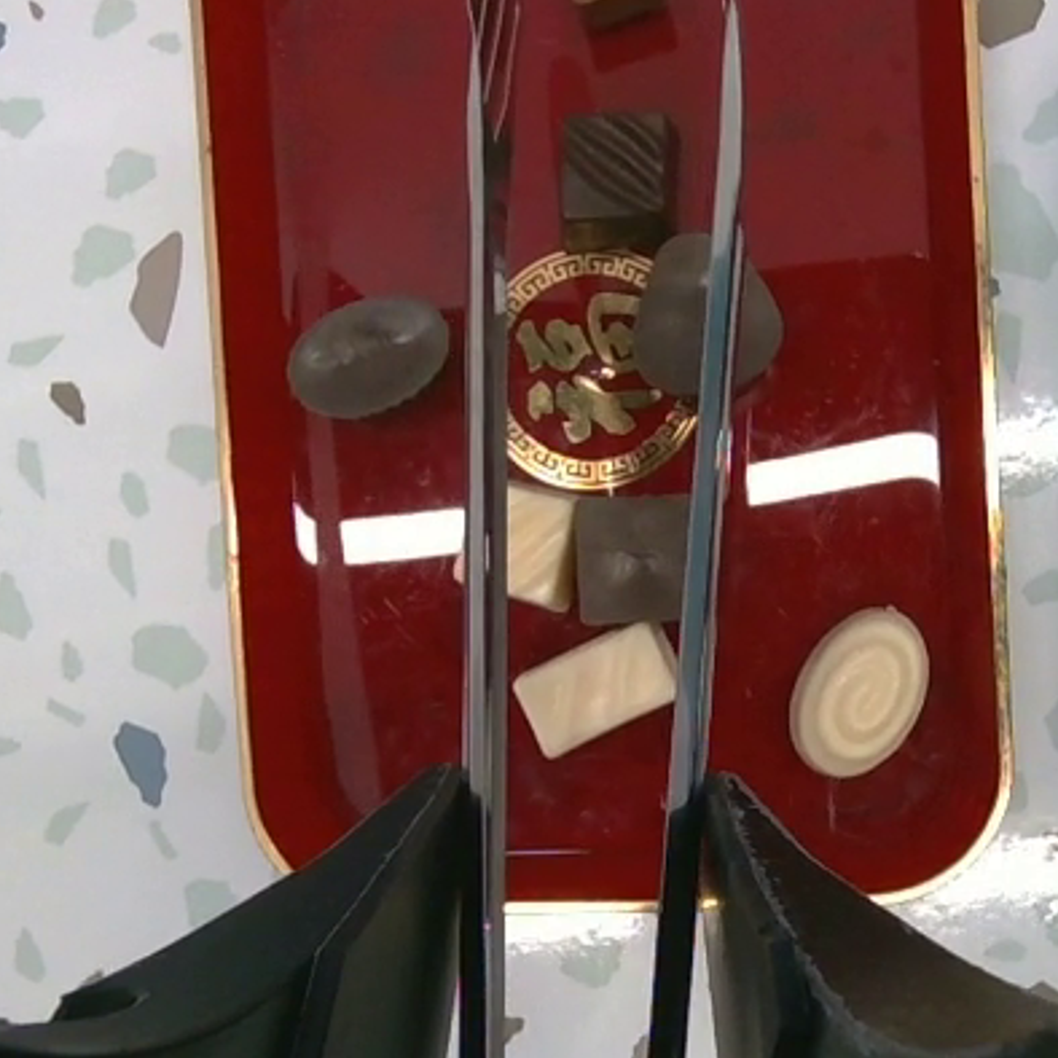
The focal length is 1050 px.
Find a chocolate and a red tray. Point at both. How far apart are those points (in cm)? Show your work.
Chocolate: at (618, 154), depth ≈ 22.1 cm
Red tray: at (334, 63), depth ≈ 24.5 cm
Offset in the image plane ≈ 7.5 cm
Depth offset = 24.5 − 22.1 = 2.4 cm
Straight-line distance = √(offset in the image plane² + depth offset²) = √(7.5² + 2.4²) = 7.9 cm
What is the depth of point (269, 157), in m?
0.25
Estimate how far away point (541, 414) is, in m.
0.24
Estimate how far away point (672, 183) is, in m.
0.23
